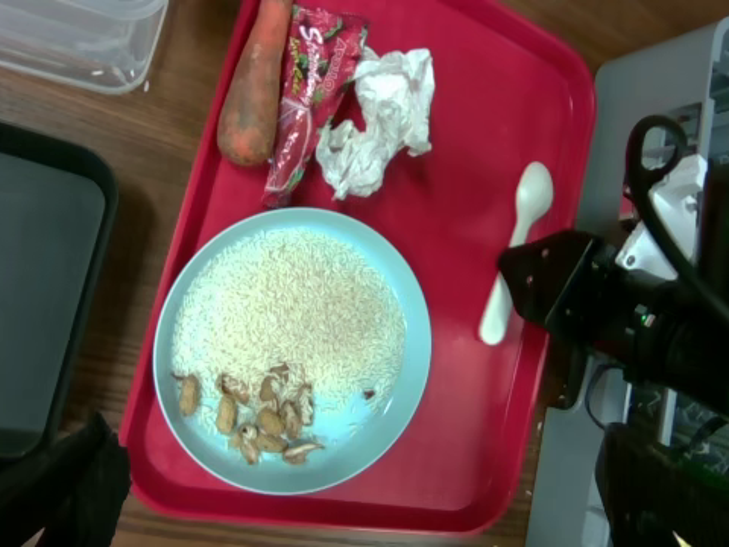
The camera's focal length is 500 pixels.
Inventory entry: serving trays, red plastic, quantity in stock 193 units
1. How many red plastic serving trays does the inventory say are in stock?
193 units
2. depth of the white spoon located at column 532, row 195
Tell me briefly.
I'd say 413 millimeters.
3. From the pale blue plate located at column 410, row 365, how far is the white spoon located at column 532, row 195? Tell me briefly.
178 millimeters
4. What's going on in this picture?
A camera looks down at a red tray on a wooden surface, with a plate of rice-like grains and brown pieces, a spoon, a red packet and crumpled white paper, while dark robotic-looking parts reach in from the edges.
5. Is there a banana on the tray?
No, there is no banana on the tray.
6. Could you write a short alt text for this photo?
A red tray holds a plate of pale grains, a white spoon, a carrot-like vegetable and wrappers.
